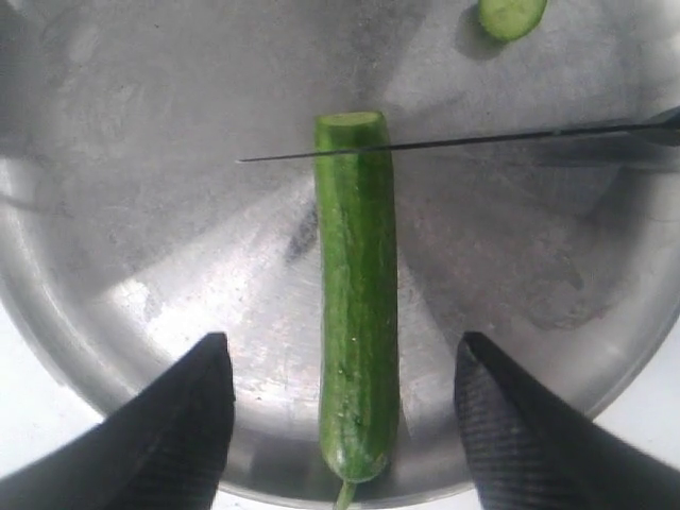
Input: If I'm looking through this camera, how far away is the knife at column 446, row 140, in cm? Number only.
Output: 19.5
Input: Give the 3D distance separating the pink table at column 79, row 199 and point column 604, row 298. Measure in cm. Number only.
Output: Pink table not found.
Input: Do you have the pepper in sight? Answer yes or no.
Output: No.
